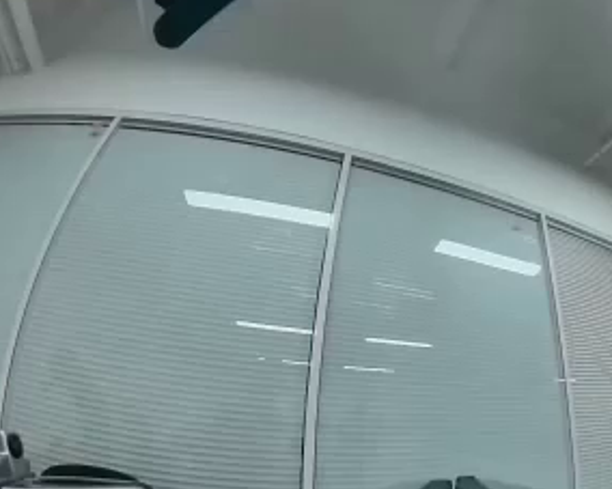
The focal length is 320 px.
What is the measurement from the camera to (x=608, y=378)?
3.324ft

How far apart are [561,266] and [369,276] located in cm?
107.0

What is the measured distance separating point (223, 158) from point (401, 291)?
3.121 ft

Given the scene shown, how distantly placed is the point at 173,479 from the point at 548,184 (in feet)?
7.597

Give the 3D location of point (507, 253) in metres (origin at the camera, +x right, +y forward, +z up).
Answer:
(0.936, 1.356, -0.007)

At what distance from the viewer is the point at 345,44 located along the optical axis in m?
2.085

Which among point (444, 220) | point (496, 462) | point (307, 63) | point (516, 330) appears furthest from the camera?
point (307, 63)

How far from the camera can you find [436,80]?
202.5 centimetres

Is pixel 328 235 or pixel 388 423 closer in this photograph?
pixel 388 423

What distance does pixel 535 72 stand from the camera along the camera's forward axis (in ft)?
6.537

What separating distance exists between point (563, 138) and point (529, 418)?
7.043ft

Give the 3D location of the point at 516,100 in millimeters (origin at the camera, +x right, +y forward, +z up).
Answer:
(1459, 2107, 1196)

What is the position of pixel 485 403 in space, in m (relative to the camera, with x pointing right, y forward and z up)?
(0.639, 0.984, -0.594)

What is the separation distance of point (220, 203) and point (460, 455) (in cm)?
131.5

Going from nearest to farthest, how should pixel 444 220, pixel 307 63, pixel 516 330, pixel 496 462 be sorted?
pixel 496 462, pixel 516 330, pixel 444 220, pixel 307 63

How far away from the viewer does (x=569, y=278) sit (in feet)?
4.283

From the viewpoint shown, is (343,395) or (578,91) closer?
(343,395)

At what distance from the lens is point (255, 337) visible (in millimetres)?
1118

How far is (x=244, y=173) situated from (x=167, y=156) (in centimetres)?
35.7

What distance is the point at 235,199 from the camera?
4.609ft

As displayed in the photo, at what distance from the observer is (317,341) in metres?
1.100

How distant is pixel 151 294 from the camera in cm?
118.6

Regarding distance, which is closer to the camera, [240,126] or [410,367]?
[410,367]
